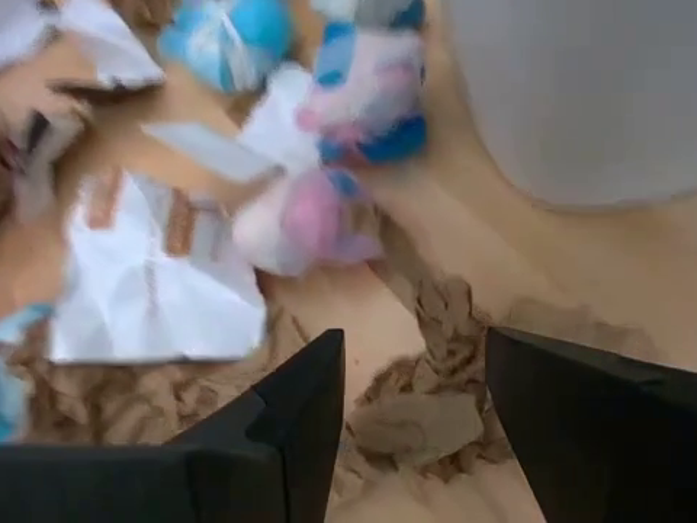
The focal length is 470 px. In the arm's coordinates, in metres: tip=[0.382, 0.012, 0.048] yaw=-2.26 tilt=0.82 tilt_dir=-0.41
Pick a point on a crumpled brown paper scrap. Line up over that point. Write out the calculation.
Crumpled brown paper scrap: at (420, 414)
Going straight down, the gripper lands at: (444, 381)
Offset right in the picture ≈ -0.008 m
Offset up in the picture ≈ -0.011 m
Picture right, in the arm's axes = (cos(yaw), sin(yaw)) = (cos(-2.26), sin(-2.26)) = (-0.636, -0.772)
Picture up, in the arm's axes = (-sin(yaw), cos(yaw)) = (0.772, -0.636)
Move = offset right × picture right + offset up × picture up = -0.008 × (-0.636, -0.772) + (-0.011) × (0.772, -0.636) = (-0.003, 0.013) m
New position = tip + move = (0.382, 0.012) + (-0.003, 0.013) = (0.379, 0.025) m
Length of the move = √((-0.003)² + 0.013²) = 0.013 m
Lined up before the move (within 0.02 m)? 0.013 < 0.02, so yes
